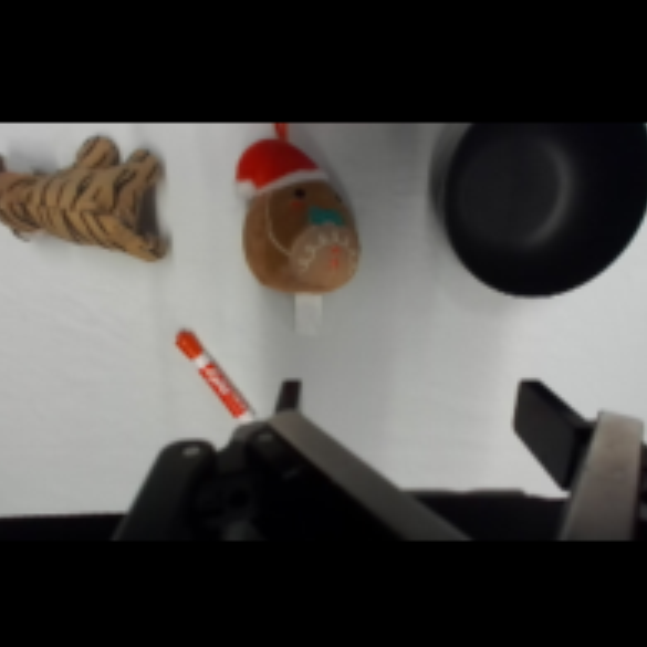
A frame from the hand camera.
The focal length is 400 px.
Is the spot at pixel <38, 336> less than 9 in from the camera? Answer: No.
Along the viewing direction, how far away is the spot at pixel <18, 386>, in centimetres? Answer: Close to 43.6 cm.
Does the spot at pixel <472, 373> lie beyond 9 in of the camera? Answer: Yes.
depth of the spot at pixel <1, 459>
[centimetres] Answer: Roughly 46.1 cm.
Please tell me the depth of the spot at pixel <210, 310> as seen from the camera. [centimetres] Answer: The camera is 42.0 cm from the spot at pixel <210, 310>.
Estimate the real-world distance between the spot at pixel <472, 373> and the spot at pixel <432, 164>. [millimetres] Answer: About 231 mm, straight-line.
